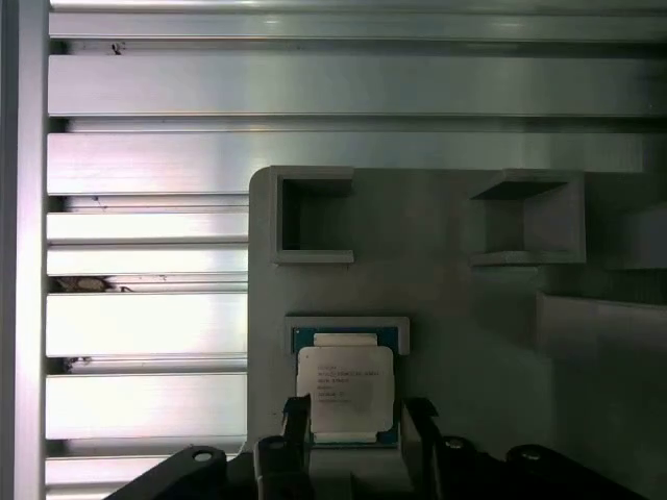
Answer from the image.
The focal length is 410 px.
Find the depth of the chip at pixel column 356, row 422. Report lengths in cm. Roughly 18.3 cm.
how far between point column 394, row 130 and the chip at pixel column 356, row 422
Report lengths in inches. About 5.6 in.
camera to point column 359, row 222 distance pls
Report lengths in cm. Point column 359, row 222 sits about 20.1 cm away.
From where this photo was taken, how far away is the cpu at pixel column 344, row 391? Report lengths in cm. It's about 18.3 cm away.
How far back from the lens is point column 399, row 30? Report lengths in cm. The depth is 21.0 cm.
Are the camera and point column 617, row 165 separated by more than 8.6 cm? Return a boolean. true
